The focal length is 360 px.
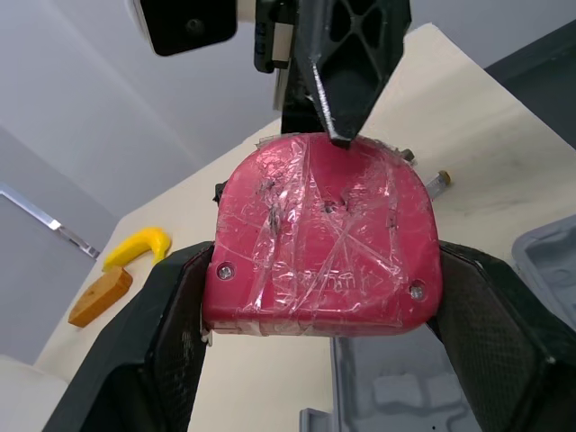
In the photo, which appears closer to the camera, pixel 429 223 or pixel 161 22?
pixel 429 223

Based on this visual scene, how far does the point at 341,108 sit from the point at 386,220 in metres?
0.031

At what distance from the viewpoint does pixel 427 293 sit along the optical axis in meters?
0.083

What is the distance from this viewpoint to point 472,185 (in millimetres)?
290

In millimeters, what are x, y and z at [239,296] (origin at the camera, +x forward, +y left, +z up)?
(83, 12, -19)

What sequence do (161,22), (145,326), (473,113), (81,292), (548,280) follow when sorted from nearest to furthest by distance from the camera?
(145,326) < (161,22) < (548,280) < (473,113) < (81,292)

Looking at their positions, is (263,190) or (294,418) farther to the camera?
(294,418)

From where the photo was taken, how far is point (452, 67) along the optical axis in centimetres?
42.7

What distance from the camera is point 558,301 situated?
0.603 feet

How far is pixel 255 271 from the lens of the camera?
0.281ft

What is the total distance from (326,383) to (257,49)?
0.704ft

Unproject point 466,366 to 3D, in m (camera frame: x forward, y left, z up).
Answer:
(0.079, -0.039, -0.033)

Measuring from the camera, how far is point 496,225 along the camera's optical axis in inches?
9.96

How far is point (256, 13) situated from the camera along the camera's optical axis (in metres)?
0.128

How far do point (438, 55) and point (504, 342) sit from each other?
0.491 meters

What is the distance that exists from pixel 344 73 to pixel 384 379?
0.625 feet

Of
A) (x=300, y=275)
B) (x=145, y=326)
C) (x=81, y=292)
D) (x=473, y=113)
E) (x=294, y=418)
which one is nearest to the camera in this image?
(x=145, y=326)

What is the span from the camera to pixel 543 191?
0.249 m

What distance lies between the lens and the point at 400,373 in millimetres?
214

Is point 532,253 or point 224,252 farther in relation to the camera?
point 532,253

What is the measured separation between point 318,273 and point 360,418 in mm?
165

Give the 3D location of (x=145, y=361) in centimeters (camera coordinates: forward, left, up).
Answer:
(5.8, 2.4, -2.4)
